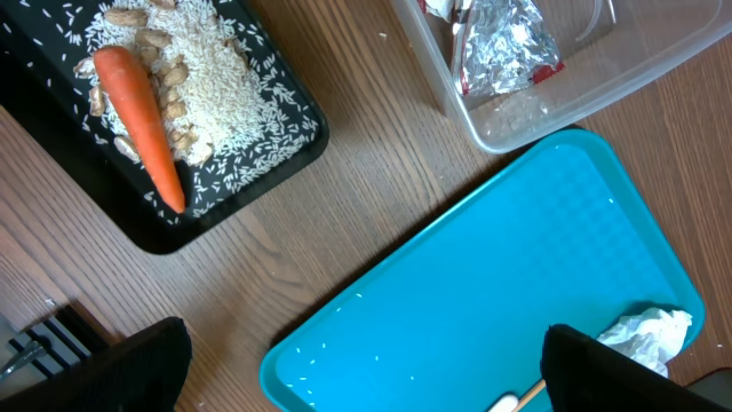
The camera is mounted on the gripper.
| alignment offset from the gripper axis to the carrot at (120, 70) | 17 cm to the left / 4 cm up. |
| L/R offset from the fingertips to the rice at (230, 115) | 11 cm to the left. |
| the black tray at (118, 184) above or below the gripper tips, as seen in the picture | Above. |
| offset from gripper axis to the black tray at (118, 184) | 21 cm to the left / 5 cm down. |
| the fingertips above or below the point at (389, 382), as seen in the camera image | Above. |
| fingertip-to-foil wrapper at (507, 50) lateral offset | 11 cm to the right. |
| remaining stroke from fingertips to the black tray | 22 cm. |
